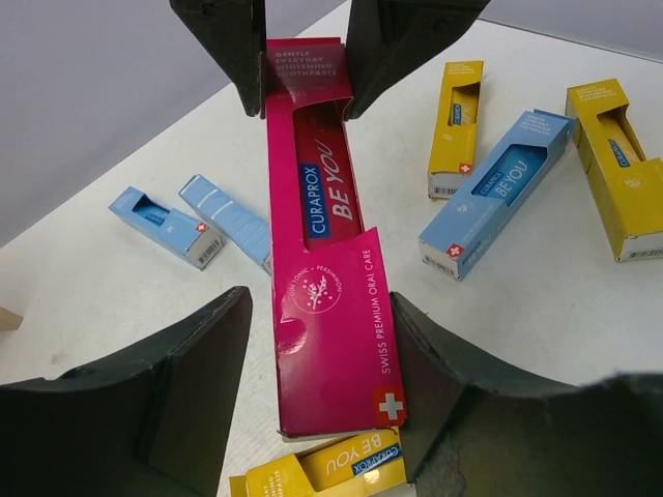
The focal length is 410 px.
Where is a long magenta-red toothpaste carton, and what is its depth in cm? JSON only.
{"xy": [337, 354], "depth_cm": 11.3}
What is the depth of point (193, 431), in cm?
9.3
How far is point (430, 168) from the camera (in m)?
0.338
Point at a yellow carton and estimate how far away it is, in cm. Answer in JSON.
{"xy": [625, 180], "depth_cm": 27.8}
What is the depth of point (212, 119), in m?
0.572
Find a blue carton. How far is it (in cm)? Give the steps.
Pixel: (472, 217)
Endpoints: (474, 171), (519, 207)
Apparent size = sqrt((519 - 474)^2 + (207 - 171)^2) = 58 px
True size ≈ 4.6 cm
Depth = focal length * true size / apparent size = 410 * 4.6 / 58 = 32.5 cm
